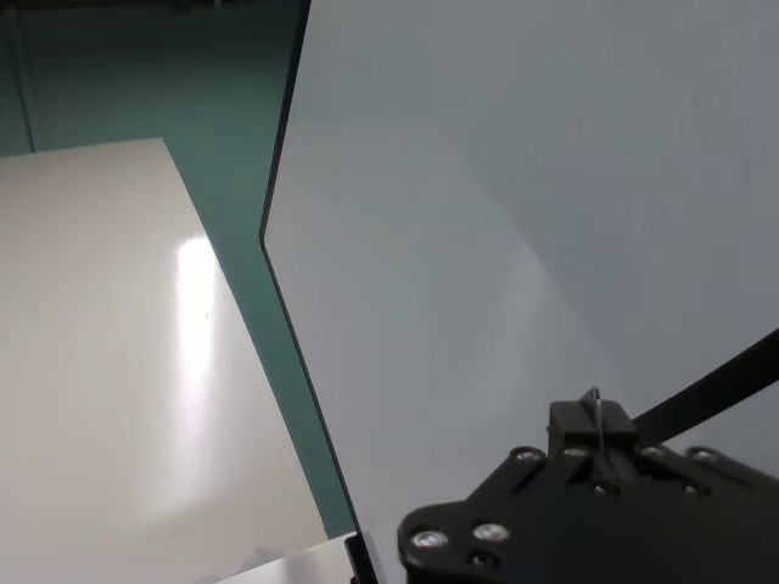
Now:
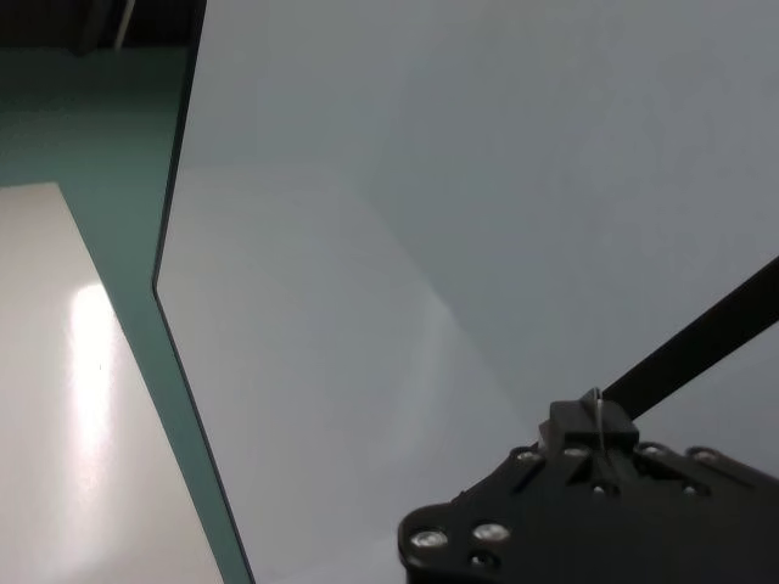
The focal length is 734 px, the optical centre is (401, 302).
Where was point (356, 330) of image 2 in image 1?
[470, 282]
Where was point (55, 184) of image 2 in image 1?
[160, 140]
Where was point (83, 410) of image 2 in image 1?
[191, 357]
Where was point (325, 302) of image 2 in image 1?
[438, 254]
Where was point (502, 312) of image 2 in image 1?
[635, 264]
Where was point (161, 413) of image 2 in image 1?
[261, 361]
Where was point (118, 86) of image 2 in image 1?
[217, 42]
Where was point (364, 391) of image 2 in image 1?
[478, 343]
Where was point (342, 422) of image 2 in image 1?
[453, 374]
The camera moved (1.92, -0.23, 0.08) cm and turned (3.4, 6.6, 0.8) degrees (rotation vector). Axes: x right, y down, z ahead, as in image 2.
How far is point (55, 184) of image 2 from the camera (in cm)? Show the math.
In image 1: (160, 140)
Lens distortion: small
With the camera's turn undone = (160, 140) rotated by (-3.4, -6.6, -0.8) degrees = (64, 183)
Parallax in x = 64 - 55 = 9 px, too small to triangulate
Depth by eye ≈ 197.3 cm
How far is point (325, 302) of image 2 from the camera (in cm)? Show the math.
In image 1: (438, 254)
Lens distortion: small
With the camera's turn undone = (438, 254) rotated by (-3.4, -6.6, -0.8) degrees = (353, 298)
Parallax in x = 353 - 325 = 28 px
Pixels from centre = 353 - 401 = -48 px
Depth = (focal length * move right - pixels from centre * move ahead) / parallax = (734 * 1.92 - (-48) * 0.08) / 28 = (1409.28 - (-3.84)) / 28 = 1413.12 / 28 = 50.5 cm
